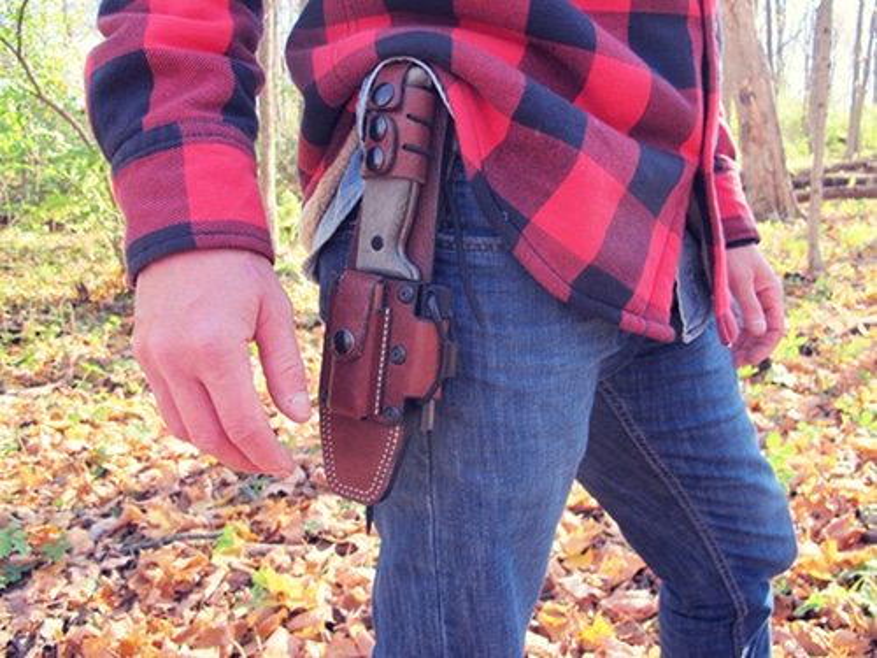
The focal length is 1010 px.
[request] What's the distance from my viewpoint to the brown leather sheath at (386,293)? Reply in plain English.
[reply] That's 691 millimeters.
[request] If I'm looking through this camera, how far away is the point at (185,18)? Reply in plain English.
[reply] 683 millimeters.
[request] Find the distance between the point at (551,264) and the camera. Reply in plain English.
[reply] It's 688 millimeters away.
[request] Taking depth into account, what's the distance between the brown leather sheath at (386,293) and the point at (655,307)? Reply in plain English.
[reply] Straight line: 204 millimeters.
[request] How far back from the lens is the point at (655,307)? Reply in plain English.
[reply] Roughly 747 millimeters.
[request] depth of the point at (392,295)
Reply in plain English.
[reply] Depth: 690 millimeters.
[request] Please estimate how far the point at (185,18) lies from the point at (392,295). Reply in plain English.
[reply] Straight line: 233 millimeters.
